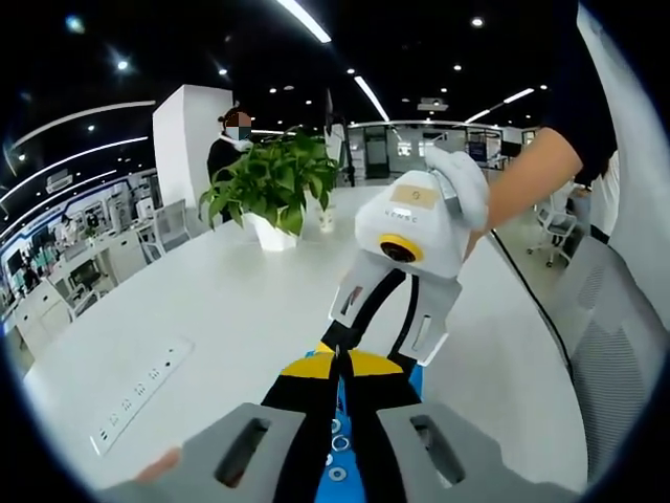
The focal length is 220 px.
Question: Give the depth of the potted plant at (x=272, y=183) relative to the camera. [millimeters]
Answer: About 500 millimeters

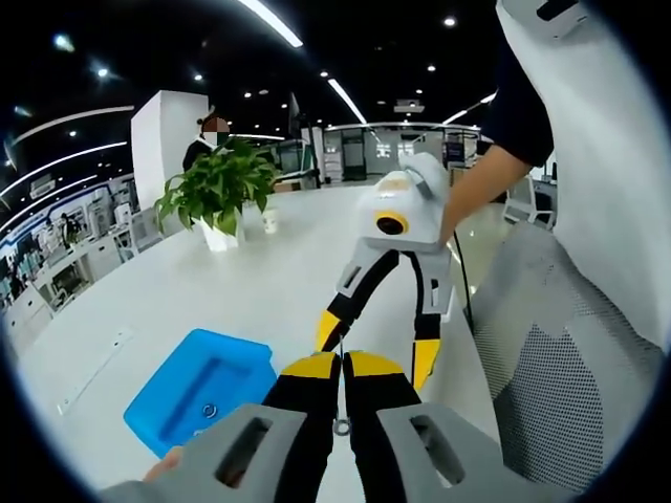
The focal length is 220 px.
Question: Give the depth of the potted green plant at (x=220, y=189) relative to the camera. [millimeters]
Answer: About 456 millimeters

